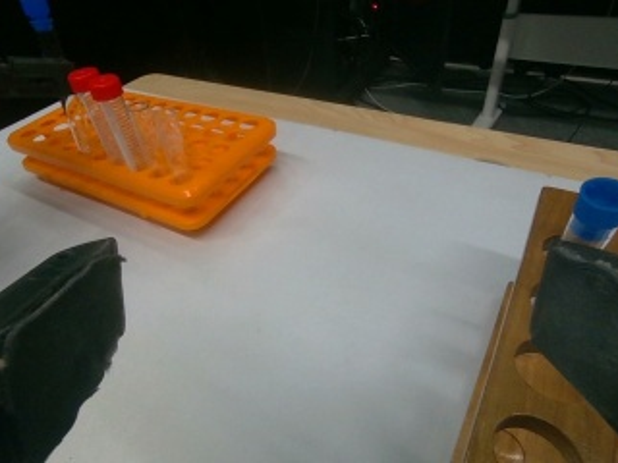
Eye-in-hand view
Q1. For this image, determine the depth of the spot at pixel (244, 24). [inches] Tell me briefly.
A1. 59.3 in or so.

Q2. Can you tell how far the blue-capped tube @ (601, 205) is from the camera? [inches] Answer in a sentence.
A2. I'd say 5.7 in.

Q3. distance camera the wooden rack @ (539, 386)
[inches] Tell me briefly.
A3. About 5.6 in.

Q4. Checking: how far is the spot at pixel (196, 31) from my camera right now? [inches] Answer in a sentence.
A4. It's about 62.0 in away.

